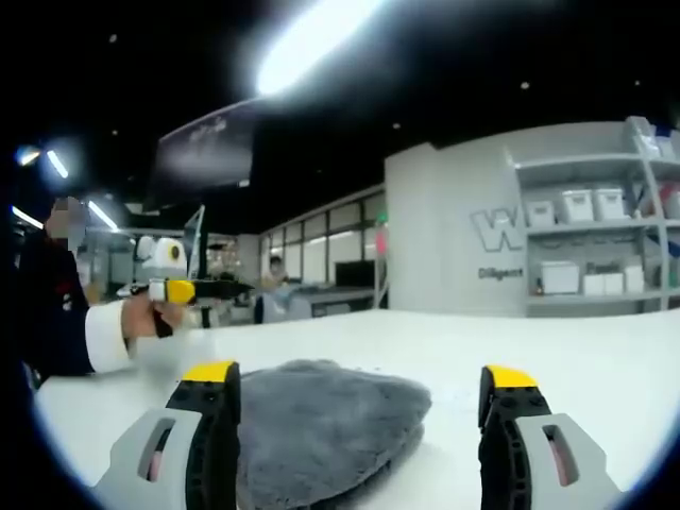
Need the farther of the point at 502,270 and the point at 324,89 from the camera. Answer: The point at 502,270 is deeper.
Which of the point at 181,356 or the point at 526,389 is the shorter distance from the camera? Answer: Pretty sure it's the point at 526,389.
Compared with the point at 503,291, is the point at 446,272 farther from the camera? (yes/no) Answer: Yes.
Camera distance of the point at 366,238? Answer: Roughly 13.5 ft.
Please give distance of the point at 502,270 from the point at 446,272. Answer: Looks like 2.2 ft.
